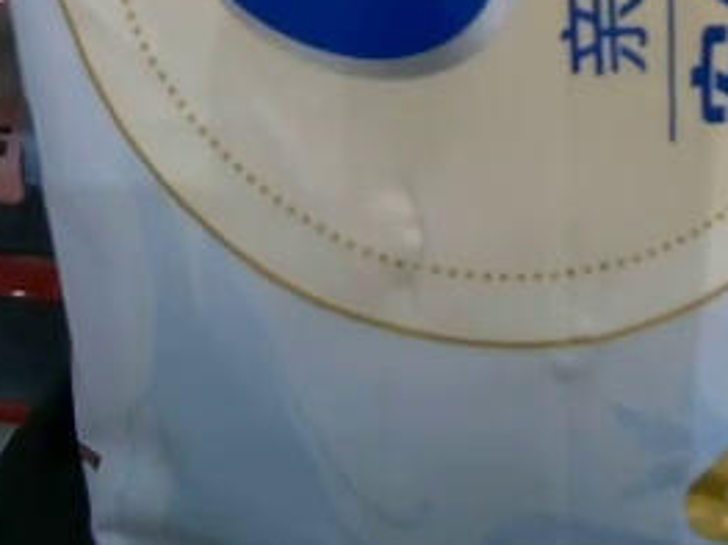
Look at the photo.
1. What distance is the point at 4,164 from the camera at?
About 0.714 meters
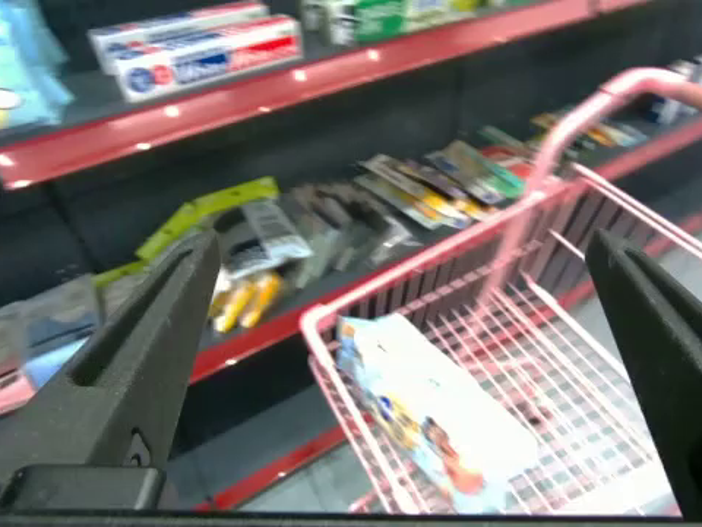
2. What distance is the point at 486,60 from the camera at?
About 1.138 meters
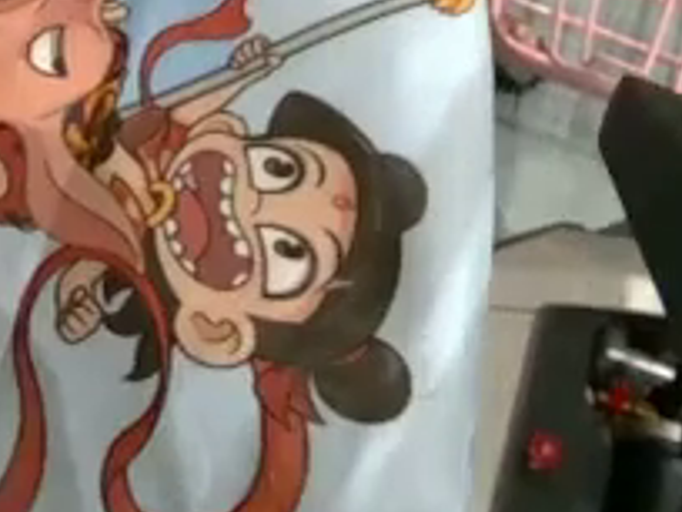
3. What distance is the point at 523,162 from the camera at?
About 1.269 meters
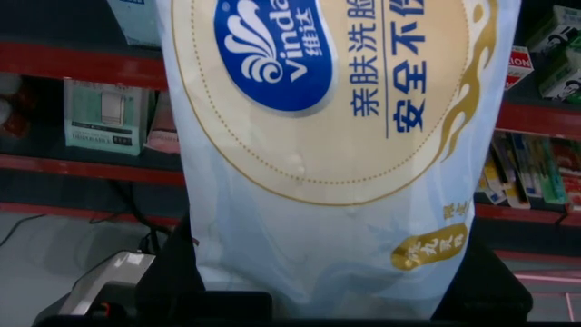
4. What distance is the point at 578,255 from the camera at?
About 1.090 meters
